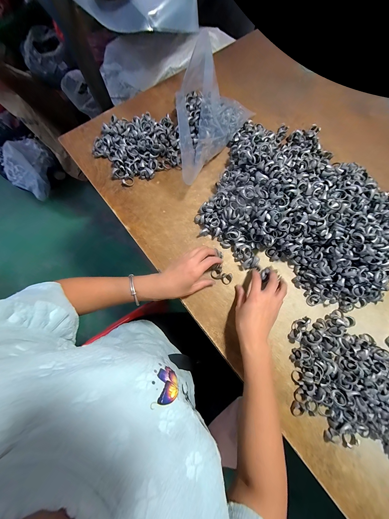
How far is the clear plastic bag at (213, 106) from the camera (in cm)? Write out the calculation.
Edge pixels: (206, 29), (187, 184)
Actual size ≈ 35.5 cm
Size in pixels = √((206 − 187)² + (184 − 29)²) = 156 px
Focal length ≈ 190 px
Distance = focal length × actual size / size in pixels = 190 × 35.5 / 156 = 43.2 cm
